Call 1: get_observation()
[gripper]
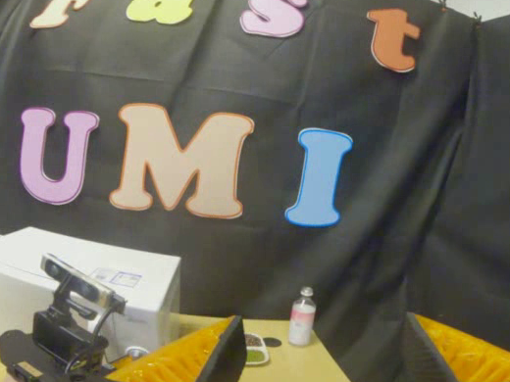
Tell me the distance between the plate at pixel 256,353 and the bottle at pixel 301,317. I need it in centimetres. 15.9
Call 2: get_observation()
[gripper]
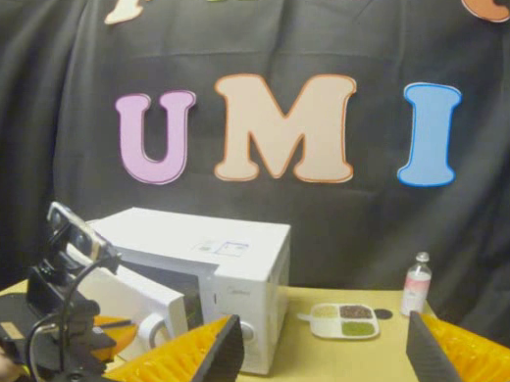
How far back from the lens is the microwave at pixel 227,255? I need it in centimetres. 51.9
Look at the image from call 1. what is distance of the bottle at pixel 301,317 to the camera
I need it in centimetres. 73.2
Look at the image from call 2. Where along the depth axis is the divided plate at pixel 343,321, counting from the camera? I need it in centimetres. 64.6
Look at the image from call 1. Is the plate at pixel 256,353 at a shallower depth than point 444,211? yes
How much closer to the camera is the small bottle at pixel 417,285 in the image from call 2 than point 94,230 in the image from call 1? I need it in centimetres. 20.2
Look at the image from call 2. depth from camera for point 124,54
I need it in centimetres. 90.7
